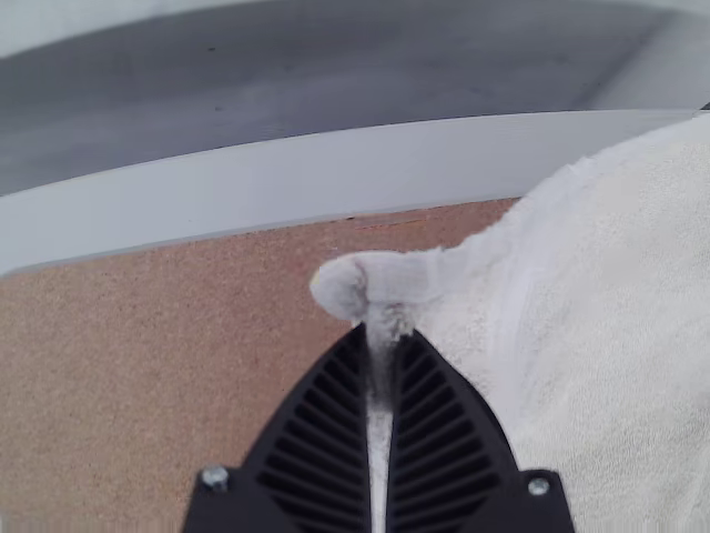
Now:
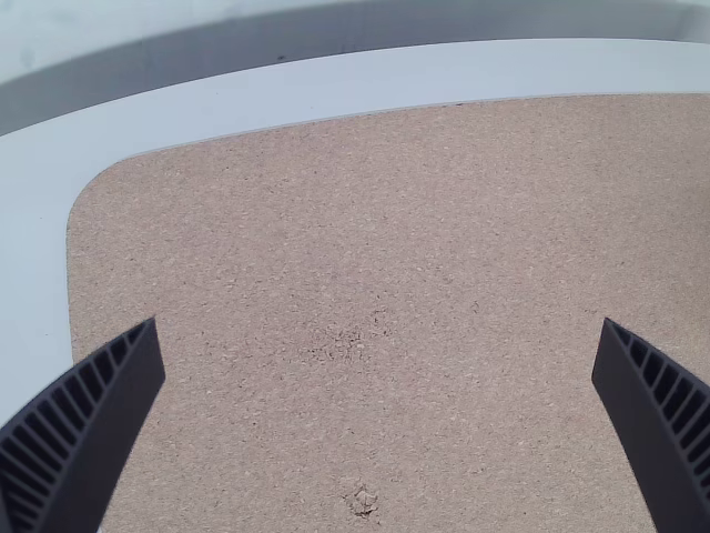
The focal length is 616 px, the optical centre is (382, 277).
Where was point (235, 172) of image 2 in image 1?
[111, 300]
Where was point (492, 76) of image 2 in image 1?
[394, 176]
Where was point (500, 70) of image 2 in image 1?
[406, 168]
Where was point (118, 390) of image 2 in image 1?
on the gripper
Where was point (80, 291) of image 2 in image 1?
out of view
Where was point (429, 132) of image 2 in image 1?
[312, 257]
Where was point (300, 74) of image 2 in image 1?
[181, 175]
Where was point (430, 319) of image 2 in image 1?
hidden
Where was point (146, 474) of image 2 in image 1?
out of view
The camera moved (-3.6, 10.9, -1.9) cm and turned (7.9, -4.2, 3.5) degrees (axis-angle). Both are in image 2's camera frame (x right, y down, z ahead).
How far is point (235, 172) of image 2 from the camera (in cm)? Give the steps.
Match in image 1: (111, 300)
Lens distortion: too large to triangulate
Estimated depth ≈ 29.5 cm
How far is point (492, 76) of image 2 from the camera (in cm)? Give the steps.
Match in image 1: (394, 176)
Lens distortion: too large to triangulate
Estimated depth ≈ 33.9 cm
